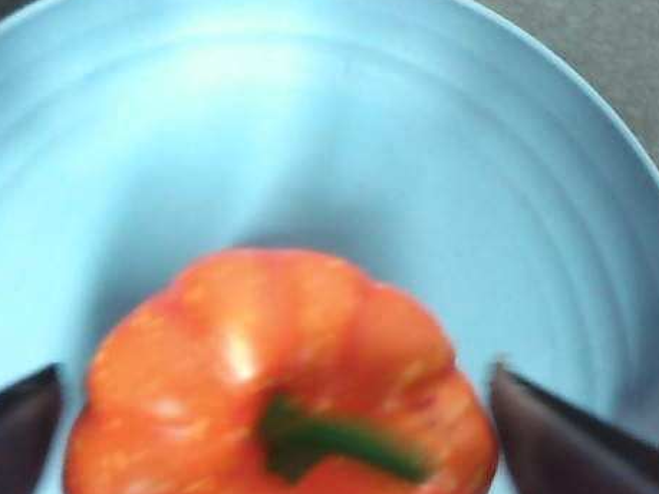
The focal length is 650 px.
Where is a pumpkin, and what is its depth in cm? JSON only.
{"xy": [282, 421], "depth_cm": 10.2}
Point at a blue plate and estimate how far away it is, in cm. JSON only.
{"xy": [240, 85], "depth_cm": 16.6}
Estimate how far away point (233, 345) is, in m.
0.106
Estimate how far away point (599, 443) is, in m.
0.099
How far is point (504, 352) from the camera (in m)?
0.163
